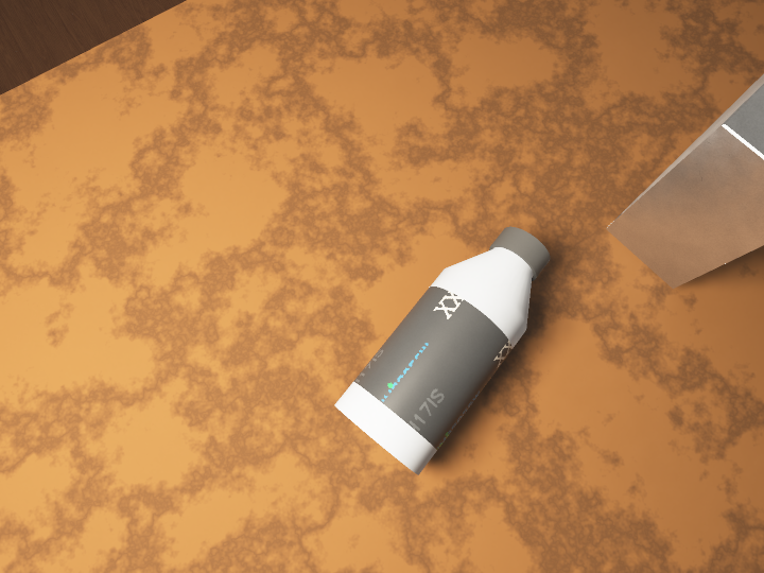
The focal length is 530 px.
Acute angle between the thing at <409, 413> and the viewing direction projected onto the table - 39 deg
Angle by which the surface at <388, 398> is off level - 15 deg
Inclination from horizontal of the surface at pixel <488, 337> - 29 deg
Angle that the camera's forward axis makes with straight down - 15 deg
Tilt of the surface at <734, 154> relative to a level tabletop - 90 deg
